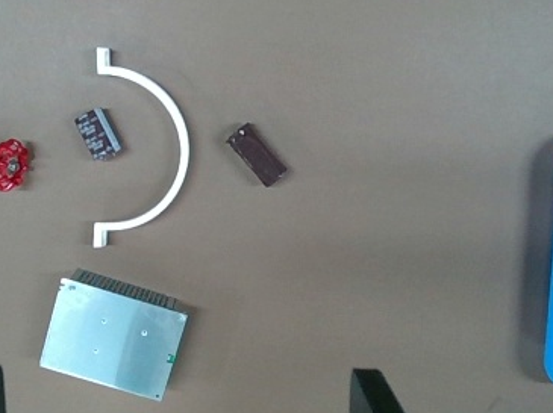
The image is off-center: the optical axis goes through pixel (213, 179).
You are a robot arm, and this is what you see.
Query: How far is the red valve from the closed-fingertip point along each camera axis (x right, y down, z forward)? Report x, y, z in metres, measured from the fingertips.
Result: (-0.188, -0.077, 0.401)
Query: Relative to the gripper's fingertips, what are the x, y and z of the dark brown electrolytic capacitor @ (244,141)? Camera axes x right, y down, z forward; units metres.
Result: (0.041, -0.099, 0.414)
